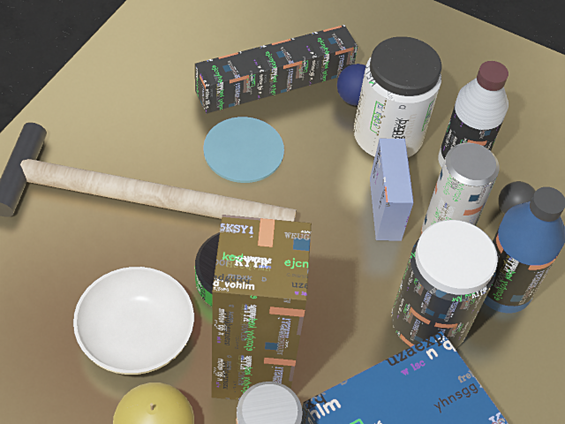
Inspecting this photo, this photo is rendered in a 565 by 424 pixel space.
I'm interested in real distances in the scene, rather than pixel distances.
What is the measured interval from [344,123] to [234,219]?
1.218ft

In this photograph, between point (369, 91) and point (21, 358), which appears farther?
point (369, 91)

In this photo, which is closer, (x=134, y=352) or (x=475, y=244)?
(x=475, y=244)

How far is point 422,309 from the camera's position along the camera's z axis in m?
0.882

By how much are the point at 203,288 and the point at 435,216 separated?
0.817 feet

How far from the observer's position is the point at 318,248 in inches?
39.75

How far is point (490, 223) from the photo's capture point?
104.2 cm

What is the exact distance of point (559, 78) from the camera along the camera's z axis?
117.2 centimetres

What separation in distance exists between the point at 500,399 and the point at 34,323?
46.6cm

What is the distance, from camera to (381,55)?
1.001 m

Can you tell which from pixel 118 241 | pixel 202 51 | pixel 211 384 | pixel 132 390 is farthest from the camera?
pixel 202 51

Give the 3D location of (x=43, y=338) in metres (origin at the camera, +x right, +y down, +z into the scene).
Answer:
(-0.235, 0.125, 0.930)

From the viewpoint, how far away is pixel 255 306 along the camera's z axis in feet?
2.462

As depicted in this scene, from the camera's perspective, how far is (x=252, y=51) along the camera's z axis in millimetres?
1097

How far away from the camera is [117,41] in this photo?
115.9 centimetres

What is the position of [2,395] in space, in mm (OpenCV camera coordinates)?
(-265, 173, 895)

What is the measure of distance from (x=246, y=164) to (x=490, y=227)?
279mm
